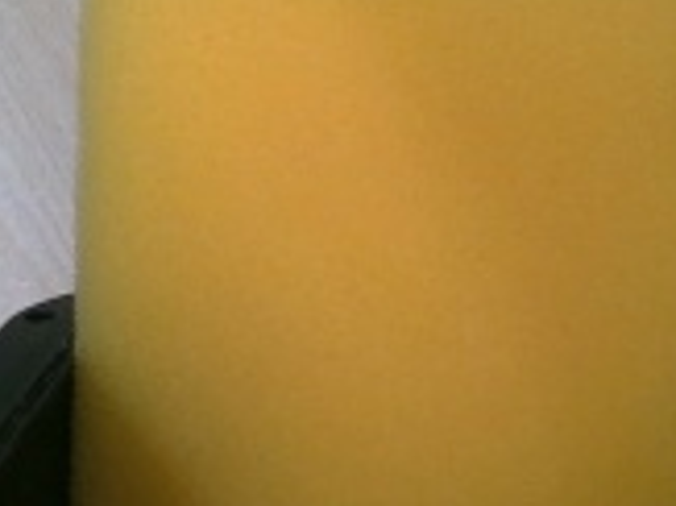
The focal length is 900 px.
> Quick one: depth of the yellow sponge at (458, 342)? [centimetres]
7.7 cm
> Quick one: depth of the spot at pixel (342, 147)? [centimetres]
7.6 cm
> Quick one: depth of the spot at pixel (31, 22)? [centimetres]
17.2 cm
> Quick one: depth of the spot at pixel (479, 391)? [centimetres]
7.7 cm
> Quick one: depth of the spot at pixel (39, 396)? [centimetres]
7.5 cm
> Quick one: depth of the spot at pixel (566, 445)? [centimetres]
7.7 cm
